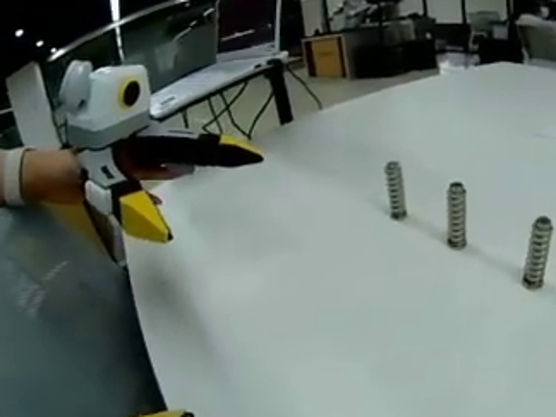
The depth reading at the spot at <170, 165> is thirty-six centimetres.
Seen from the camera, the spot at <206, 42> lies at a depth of five hundred fifty-four centimetres.
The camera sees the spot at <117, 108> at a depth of twenty-nine centimetres.
